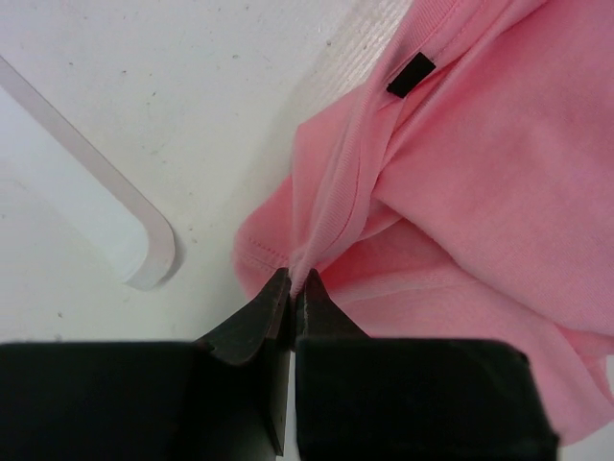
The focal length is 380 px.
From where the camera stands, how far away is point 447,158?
157 mm

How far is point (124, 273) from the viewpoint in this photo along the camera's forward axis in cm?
18.0

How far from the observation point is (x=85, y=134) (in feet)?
0.629

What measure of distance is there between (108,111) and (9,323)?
15.0cm

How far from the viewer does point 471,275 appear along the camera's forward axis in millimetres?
161

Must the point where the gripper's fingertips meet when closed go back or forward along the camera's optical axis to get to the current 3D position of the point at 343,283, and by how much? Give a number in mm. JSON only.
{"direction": "forward", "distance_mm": 23}

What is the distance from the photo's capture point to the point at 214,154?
18.7 centimetres

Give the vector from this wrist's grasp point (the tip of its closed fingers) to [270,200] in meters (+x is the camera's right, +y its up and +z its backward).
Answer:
(-0.014, 0.034, -0.037)

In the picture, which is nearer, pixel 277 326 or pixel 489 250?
pixel 277 326

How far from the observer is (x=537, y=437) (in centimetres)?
3.1

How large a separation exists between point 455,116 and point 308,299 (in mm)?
102

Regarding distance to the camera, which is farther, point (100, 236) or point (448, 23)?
point (100, 236)

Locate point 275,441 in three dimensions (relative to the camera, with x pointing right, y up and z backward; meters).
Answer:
(-0.007, -0.042, -0.076)

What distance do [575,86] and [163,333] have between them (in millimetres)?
232

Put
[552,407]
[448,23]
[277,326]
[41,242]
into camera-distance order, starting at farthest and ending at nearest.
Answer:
[41,242] > [552,407] > [448,23] > [277,326]

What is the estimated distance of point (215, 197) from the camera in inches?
7.59

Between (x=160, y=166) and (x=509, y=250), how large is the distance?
16.8 cm

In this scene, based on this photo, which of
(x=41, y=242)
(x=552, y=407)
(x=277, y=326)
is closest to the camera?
(x=277, y=326)

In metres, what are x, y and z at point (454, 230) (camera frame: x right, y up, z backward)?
(0.060, 0.002, -0.156)

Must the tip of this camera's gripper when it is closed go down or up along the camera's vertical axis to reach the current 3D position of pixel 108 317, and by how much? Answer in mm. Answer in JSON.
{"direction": "down", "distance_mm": 32}

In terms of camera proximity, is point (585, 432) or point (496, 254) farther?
point (585, 432)

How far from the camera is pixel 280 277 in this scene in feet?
0.434

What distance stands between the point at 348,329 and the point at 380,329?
0.315ft

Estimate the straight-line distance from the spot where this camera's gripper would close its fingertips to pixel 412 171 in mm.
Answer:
67

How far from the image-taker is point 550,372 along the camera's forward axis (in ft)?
0.539

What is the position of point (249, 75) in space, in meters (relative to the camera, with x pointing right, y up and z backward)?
(-0.028, 0.075, -0.175)

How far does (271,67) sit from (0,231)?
181 mm
